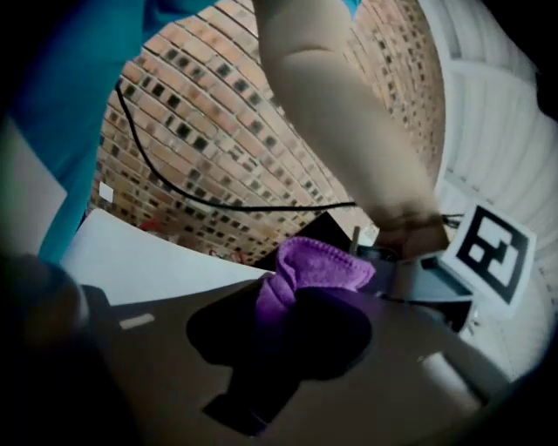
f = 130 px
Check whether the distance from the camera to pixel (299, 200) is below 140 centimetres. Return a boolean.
true

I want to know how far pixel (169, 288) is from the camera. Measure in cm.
19.1 centimetres

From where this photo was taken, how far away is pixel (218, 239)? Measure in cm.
72.0 centimetres

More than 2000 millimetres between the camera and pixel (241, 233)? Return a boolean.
false

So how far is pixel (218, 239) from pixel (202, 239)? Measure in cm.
9.1 centimetres

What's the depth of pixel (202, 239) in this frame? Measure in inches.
27.1 inches

